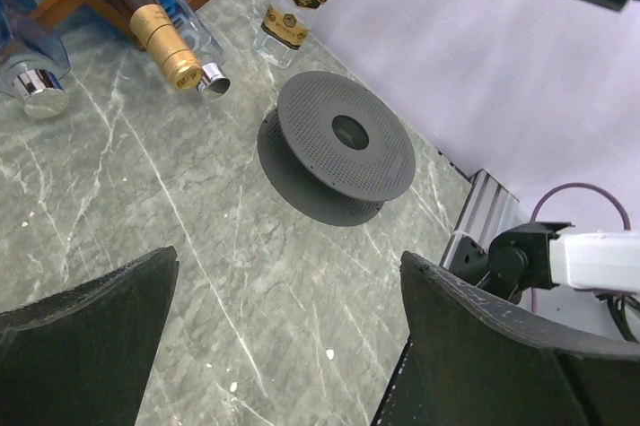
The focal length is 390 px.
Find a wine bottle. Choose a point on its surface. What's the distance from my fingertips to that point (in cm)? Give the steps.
Where the fingertips would meet: pixel (287, 258), depth ≈ 14.9 cm
Wine bottle: pixel (152, 27), depth ≈ 29.2 cm
Forward = object depth - fingertip depth = 29.2 - 14.9 = 14.3 cm
Right of the fingertips ≈ -10.9 cm
Down from the fingertips ≈ -15.9 cm
Distance = √(forward² + right² + down²) = √(14.3² + (-10.9)² + (-15.9)²) = 24.0 cm
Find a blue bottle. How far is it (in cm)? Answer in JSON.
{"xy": [197, 36], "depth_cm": 39.8}
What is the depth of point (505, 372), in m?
0.072
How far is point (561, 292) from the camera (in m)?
0.639
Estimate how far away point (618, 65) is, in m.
0.530
